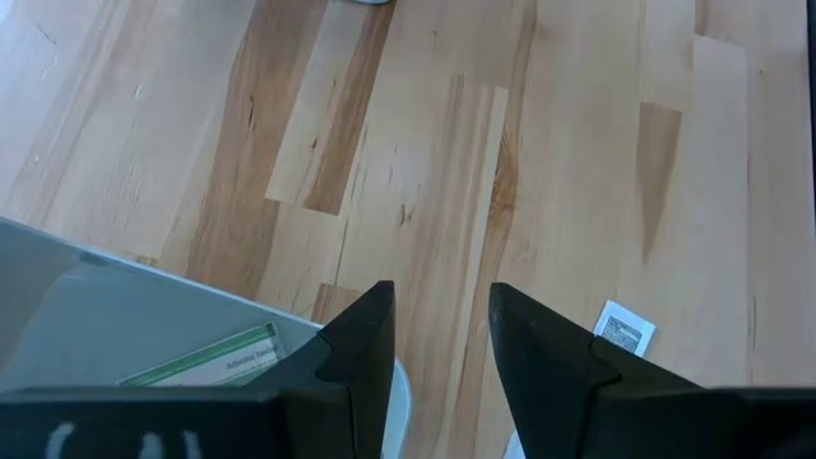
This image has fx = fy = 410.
Expressed in the hand's own frame, the displacement to the small printed sachet @ x=622, y=333 is 11.6 cm to the right, 8.4 cm down and 11.3 cm forward.
The green-and-white strip @ x=209, y=364 is positioned to the gripper's left.
The estimated depth of the green-and-white strip @ x=209, y=364 from the camera is 21.1 cm.
